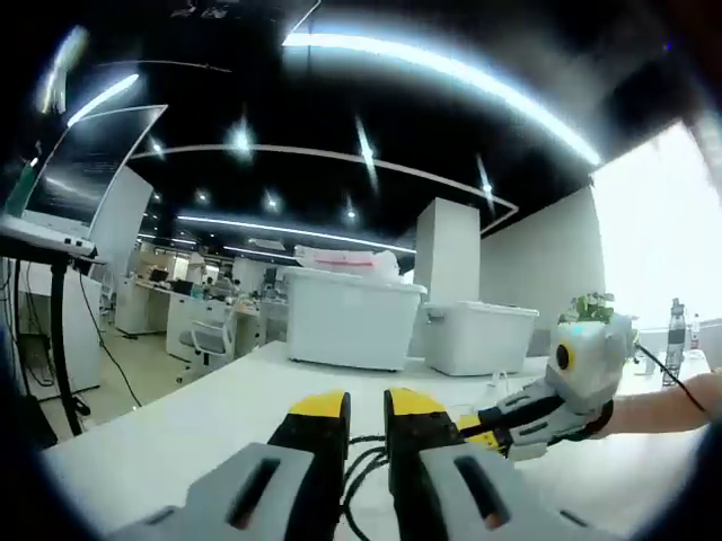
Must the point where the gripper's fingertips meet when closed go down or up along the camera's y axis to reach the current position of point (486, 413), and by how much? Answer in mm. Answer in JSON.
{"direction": "down", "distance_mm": 81}

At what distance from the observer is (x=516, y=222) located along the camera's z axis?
134.75 inches

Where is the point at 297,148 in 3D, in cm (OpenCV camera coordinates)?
(-91.1, -161.9, 262.9)

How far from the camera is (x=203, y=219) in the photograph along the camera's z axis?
4.45 meters

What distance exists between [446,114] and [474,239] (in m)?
1.82

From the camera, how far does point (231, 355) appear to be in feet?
6.19

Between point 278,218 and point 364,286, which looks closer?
point 364,286

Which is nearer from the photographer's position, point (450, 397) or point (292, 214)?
point (450, 397)

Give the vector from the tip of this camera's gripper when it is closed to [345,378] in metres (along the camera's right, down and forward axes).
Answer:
(-0.058, 0.222, 0.464)

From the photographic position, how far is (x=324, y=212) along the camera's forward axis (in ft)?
14.93

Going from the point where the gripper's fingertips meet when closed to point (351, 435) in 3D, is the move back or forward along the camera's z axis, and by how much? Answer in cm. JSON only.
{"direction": "forward", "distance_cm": 15.0}

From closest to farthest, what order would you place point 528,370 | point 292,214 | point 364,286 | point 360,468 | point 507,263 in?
point 360,468
point 364,286
point 528,370
point 507,263
point 292,214

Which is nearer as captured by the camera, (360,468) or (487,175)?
(360,468)

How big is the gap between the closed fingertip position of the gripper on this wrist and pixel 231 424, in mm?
249

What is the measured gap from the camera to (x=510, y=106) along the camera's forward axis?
64.15 inches

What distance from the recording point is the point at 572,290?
2064 mm

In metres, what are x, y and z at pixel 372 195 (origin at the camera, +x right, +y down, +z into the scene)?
(0.067, -1.346, 3.867)

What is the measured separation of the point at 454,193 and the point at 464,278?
1394 millimetres

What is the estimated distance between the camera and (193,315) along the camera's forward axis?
6.897 ft

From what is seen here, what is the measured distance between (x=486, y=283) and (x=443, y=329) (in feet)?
12.49

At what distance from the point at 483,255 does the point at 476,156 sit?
2337 millimetres

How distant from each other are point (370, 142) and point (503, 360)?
2.78 metres

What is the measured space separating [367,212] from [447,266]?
2043mm

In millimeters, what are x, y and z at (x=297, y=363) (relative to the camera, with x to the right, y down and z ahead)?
(-214, 264, 658)

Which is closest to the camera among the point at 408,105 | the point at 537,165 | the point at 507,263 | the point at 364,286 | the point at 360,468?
the point at 360,468

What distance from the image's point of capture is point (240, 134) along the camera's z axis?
249.4 centimetres

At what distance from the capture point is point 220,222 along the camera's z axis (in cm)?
459.5
